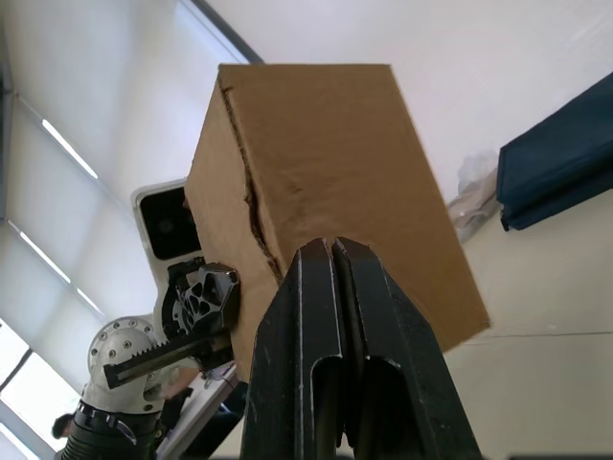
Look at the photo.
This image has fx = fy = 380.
> please estimate depth for point column 321, row 193
(Unit: meters)
0.116
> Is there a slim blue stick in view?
No.
> How far from point column 229, row 140 is point column 477, row 212 in meters?
0.555
> Please compute the straight-line distance between the box located at column 327, row 163 and point column 92, row 390. (Unit: meters)
0.265
> Point to the tape measure.
No tape measure in this image.
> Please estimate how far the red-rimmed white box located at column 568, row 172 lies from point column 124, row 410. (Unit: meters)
No red-rimmed white box visible.
